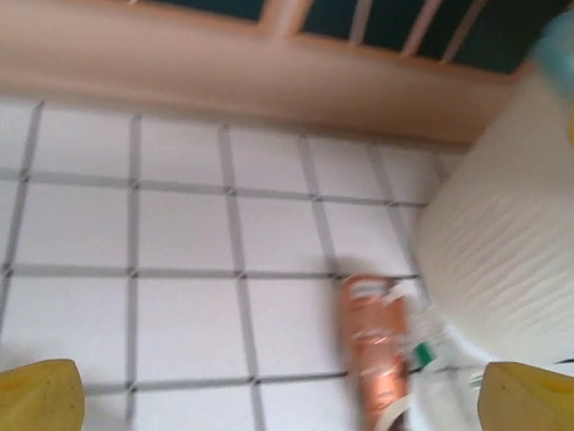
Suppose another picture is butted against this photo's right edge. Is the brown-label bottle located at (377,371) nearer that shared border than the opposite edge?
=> Yes
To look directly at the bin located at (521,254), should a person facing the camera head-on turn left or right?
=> Left
